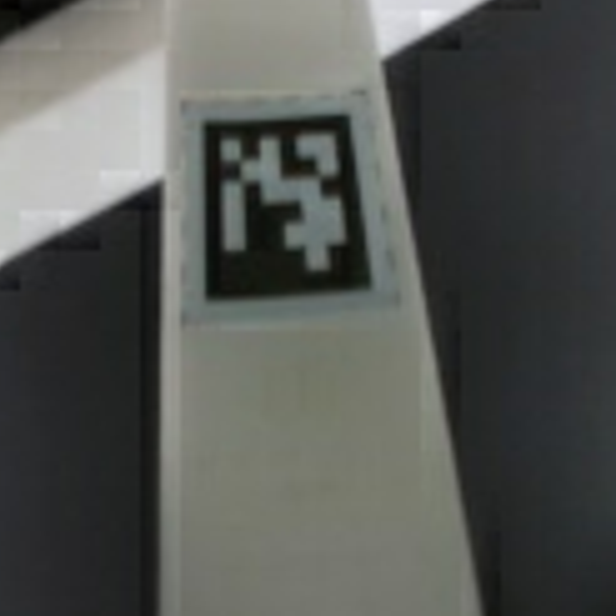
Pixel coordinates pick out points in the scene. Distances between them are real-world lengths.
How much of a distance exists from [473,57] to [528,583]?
0.153 meters

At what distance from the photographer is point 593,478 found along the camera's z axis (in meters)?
0.331

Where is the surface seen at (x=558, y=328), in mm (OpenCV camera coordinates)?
(92, 4, 298)

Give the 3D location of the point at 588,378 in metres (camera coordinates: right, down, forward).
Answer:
(0.108, 0.015, 0.310)

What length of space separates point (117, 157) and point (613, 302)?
0.188 meters

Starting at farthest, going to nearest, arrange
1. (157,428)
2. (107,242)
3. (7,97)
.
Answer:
(157,428) > (107,242) > (7,97)

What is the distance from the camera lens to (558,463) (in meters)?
0.324

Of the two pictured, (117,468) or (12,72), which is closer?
(12,72)

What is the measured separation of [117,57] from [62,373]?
86 millimetres

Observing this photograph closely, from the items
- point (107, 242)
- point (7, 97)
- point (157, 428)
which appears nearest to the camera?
point (7, 97)

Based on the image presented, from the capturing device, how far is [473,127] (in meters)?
0.261

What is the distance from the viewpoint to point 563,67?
0.260m

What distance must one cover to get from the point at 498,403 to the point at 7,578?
190mm

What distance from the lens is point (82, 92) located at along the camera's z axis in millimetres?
201

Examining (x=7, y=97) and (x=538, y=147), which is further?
(x=538, y=147)

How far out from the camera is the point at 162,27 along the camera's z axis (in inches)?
8.07

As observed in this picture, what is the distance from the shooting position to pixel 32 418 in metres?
0.269

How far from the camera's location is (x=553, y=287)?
291 mm

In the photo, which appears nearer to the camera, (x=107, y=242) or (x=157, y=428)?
(x=107, y=242)

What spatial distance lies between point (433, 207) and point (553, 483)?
3.97 inches

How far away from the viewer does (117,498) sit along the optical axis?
0.288 m

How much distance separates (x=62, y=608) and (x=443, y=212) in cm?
16.7

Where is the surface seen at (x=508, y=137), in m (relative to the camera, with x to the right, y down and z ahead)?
(0.066, -0.031, 0.265)
